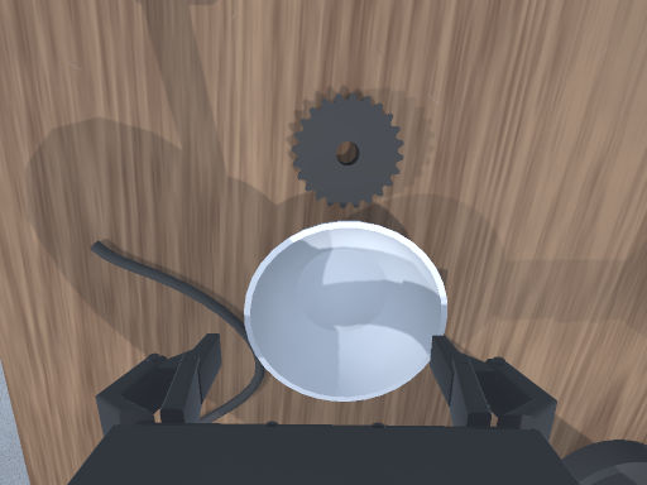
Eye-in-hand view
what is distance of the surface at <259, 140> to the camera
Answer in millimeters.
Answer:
177 millimeters.
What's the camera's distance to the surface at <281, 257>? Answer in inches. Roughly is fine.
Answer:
7 inches.
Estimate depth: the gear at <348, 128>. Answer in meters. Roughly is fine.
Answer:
0.16 meters.
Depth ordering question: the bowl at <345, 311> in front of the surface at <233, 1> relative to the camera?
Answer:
No.
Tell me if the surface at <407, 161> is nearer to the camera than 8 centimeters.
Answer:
No.
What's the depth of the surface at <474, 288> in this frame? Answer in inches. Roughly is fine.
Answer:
8 inches.
